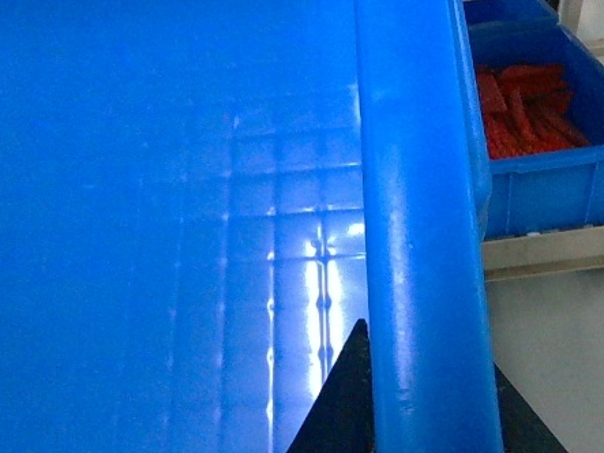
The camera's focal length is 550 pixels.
Between the surface at x=383, y=399 and the surface at x=217, y=401, which is further from where the shot was taken? Answer in a sentence. -> As for the surface at x=217, y=401 and the surface at x=383, y=399, the farther away is the surface at x=217, y=401.
please estimate depth for the surface at x=458, y=334
No need to be exact. Answer in a sentence. -> Along the camera's viewing axis, the surface at x=458, y=334 is 7 centimeters out.
Which object has the greater depth, the surface at x=239, y=7 or the surface at x=424, y=97? Answer in a sentence. -> Of the surface at x=239, y=7 and the surface at x=424, y=97, the one farther from the camera is the surface at x=239, y=7.
